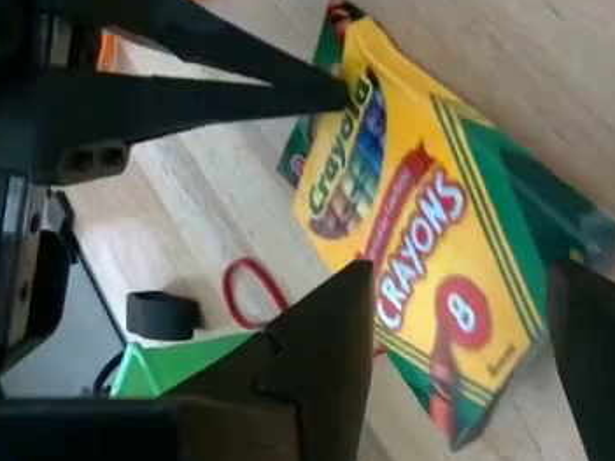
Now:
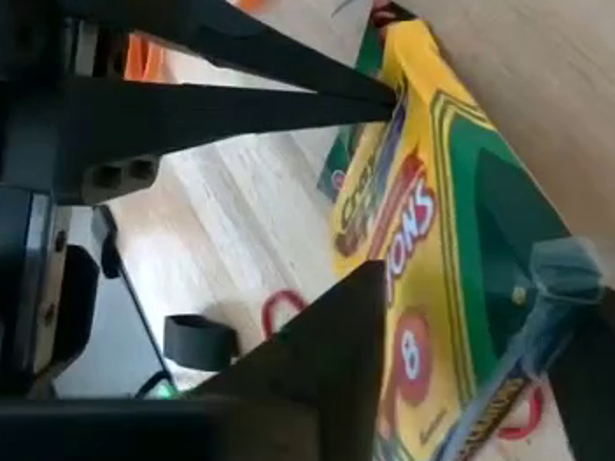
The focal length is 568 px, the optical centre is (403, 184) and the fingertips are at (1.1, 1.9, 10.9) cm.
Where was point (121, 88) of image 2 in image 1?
[95, 78]
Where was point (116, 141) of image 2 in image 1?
[91, 126]
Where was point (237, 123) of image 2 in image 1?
[205, 112]
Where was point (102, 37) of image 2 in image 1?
[76, 31]
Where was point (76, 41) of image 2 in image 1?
[51, 34]
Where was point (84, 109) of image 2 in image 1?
[61, 97]
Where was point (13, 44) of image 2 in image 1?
out of view
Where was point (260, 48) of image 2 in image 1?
[224, 44]
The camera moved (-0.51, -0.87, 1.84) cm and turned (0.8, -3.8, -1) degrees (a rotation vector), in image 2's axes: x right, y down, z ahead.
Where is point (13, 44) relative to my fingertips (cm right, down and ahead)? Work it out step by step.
Same point in image 1: out of view, so can't triangulate
Estimated depth ≈ 11.2 cm
Right of the camera = (x − centre x) × depth / focal length = (13 − 403) × 11.2 / 568 = -7.7 cm
Down from the camera = (y − centre y) × depth / focal length = (44 − 184) × 11.2 / 568 = -2.8 cm
From the fingertips = (right, down, depth) − fingertips = (-7.7, -2.8, 11.2) − (1.1, 1.9, 10.9) = (-8.8, -4.7, 0.3) cm
Between the fingers? no
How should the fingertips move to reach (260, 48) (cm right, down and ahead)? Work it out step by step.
Same point in image 1: (224, 44)
Lens distortion: small
Corrected for the turn = (224, 44) rotated by (-0.8, 3.8, 1) degrees = (267, 52)
Disparity in x = 267 − 260 = 7 px, too small to triangulate
Estimated depth ≈ 15.0 cm
Right of the camera = (x − centre x) × depth / focal length = (260 − 403) × 15.0 / 568 = -3.8 cm
Down from the camera = (y − centre y) × depth / focal length = (48 − 184) × 15.0 / 568 = -3.6 cm
From the fingertips = (right, down, depth) − fingertips = (-3.8, -3.6, 15.0) − (1.1, 1.9, 10.9) = (-4.9, -5.5, 4.1) cm
Between the fingers? no
